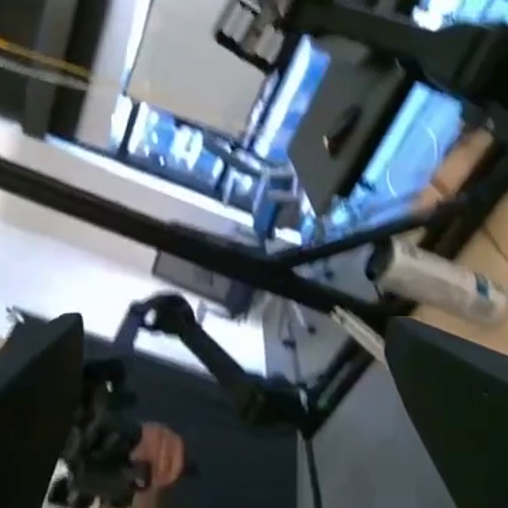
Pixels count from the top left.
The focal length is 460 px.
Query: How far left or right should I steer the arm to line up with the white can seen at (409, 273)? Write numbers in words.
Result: Right two hundred fifteen millimetres.
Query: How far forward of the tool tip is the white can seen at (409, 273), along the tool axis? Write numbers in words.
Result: Three hundred sixty-six millimetres.
